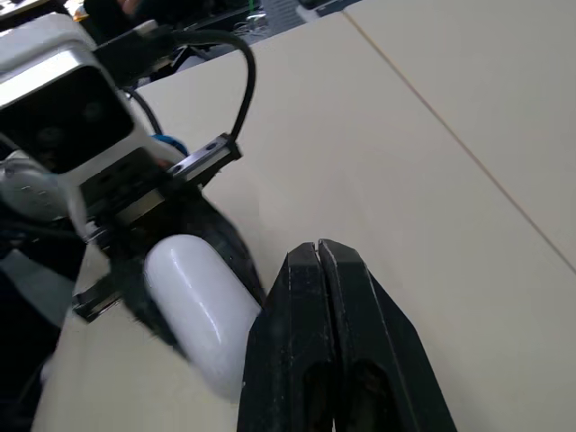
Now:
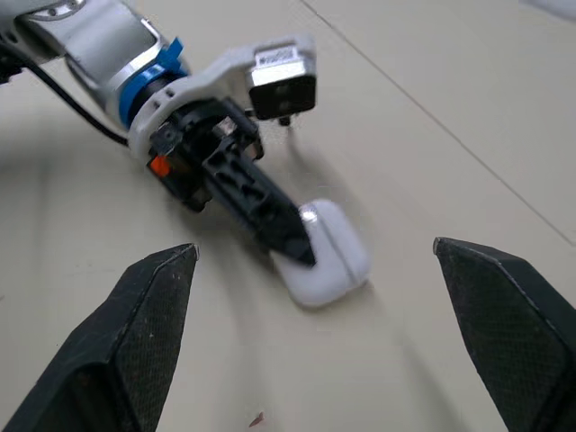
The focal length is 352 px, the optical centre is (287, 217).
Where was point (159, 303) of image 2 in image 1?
on the gripper
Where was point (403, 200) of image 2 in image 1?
[450, 300]
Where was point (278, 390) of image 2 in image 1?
out of view
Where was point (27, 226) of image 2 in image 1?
[116, 338]
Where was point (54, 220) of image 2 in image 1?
[134, 332]
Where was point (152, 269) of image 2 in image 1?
on the gripper
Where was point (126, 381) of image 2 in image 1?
on the gripper
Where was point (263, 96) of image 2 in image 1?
moved
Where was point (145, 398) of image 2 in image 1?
on the gripper
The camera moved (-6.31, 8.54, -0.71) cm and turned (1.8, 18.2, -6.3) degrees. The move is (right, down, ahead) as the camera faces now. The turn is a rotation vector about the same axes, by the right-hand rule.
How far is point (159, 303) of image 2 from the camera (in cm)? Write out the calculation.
Same point in image 1: it moves with the camera, so can't triangulate
Depth ~ 7.5 cm
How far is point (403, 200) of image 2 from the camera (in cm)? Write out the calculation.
Same point in image 1: (450, 300)
Lens distortion: small
Corrected for the turn = (450, 300) rotated by (-1.8, -18.2, 6.3) degrees = (319, 315)
Disparity in y = 315 - 200 = 115 px
Pixels from centre = 315 - 217 = 98 px
Depth = (focal length * move down - pixels from centre * move ahead) / disparity = (352 * 8.54 - 98 * (-0.71)) / 115 = (3006.08 - (-69.58)) / 115 = 3075.66 / 115 = 26.7 cm
